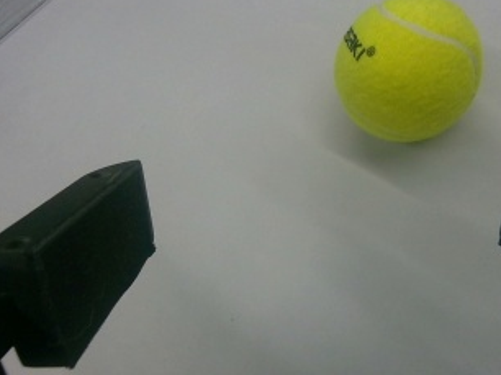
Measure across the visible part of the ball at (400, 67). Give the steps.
True span ~ 6.1 cm
Edges: (334, 67), (482, 67)
Span in pixels = 482 - 334 = 148 px
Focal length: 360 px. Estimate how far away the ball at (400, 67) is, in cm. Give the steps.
Distance = focal length * true span / span in pixels = 360 * 6.1 / 148 = 14.8 cm
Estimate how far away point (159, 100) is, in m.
0.238
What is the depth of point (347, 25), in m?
0.233
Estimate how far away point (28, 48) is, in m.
0.294
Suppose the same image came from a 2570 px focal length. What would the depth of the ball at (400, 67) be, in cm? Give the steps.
Distance = focal length * true span / span in pixels = 2570 * 6.1 / 148 = 105.9 cm
